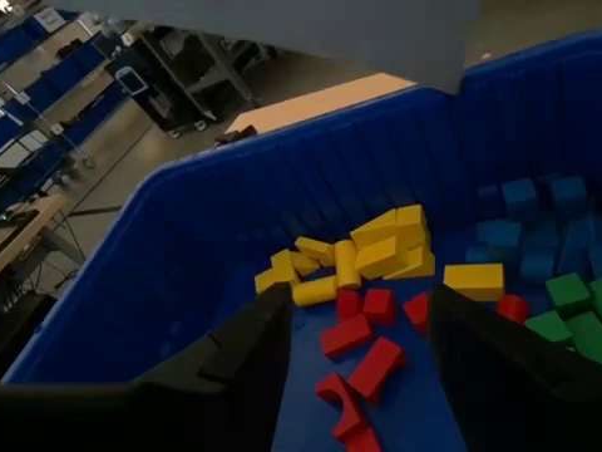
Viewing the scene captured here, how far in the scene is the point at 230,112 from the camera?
358.3 centimetres

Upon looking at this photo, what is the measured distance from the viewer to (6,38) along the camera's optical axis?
14.420 ft

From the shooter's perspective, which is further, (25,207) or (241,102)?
(241,102)

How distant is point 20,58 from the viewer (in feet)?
14.787

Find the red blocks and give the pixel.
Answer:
(375, 369)

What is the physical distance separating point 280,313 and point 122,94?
573.3cm

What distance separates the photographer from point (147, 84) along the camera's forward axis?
3.517 meters

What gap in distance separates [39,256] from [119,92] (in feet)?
12.106

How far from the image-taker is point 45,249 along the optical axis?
2.074 metres

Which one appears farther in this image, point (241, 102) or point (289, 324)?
point (241, 102)

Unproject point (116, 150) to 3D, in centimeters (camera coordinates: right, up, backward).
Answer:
(-208.9, 86.0, -473.8)

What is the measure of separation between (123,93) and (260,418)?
5764 millimetres

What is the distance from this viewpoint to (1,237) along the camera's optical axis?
6.289 feet

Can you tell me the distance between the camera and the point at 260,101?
11.391 ft

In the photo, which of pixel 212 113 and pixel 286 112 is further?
pixel 212 113

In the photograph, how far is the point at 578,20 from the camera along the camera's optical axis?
6.208ft

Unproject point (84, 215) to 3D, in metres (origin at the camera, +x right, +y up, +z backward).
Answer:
(-1.940, 0.095, -3.771)

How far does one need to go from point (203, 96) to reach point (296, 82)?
0.847 metres
